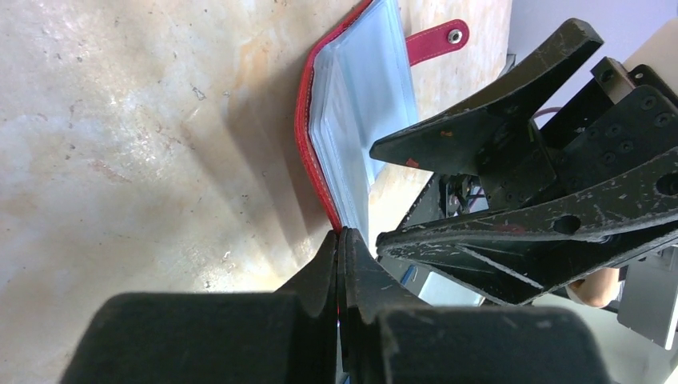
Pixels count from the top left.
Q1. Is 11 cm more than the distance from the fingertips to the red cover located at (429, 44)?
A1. No.

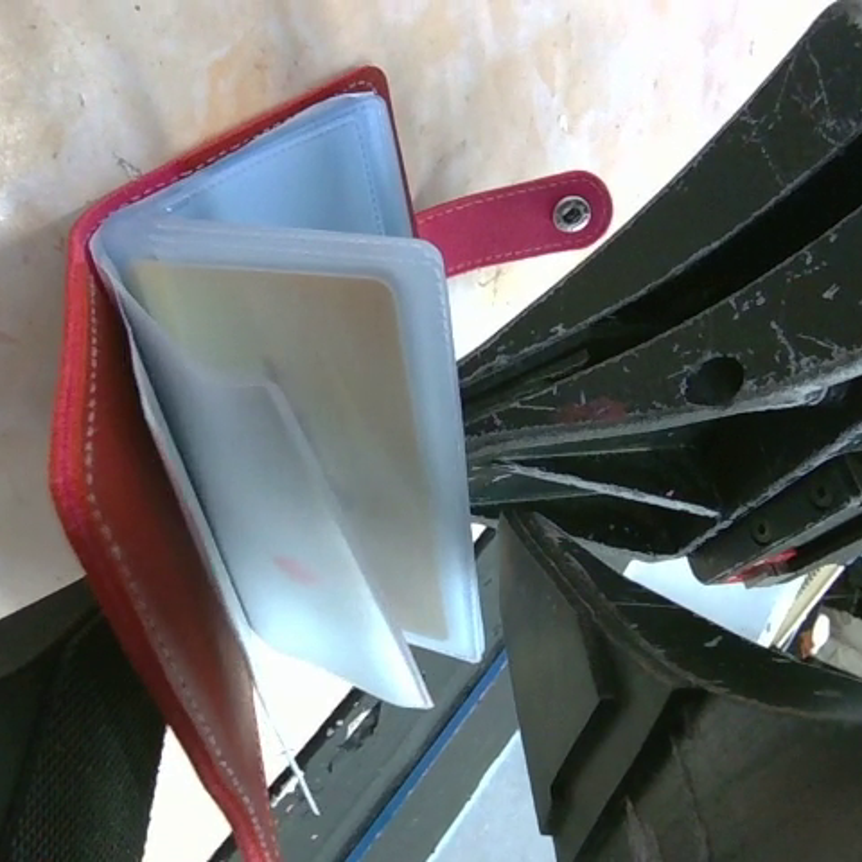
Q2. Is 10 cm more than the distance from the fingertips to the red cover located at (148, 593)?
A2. Yes.

